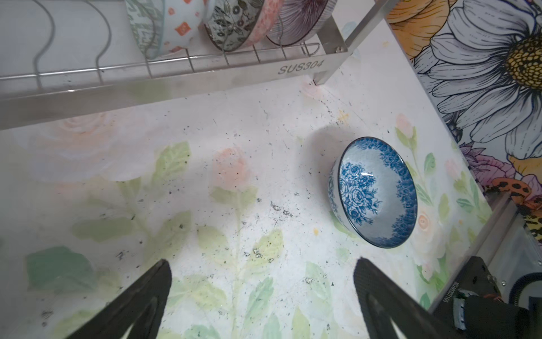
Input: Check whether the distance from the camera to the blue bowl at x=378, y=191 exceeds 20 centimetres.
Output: Yes.
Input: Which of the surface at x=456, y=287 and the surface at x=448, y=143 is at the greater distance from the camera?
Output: The surface at x=448, y=143.
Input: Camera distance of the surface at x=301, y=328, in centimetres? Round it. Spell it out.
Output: Twenty-one centimetres.
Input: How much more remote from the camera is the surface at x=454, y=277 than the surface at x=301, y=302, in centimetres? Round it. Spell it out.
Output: Nine centimetres.
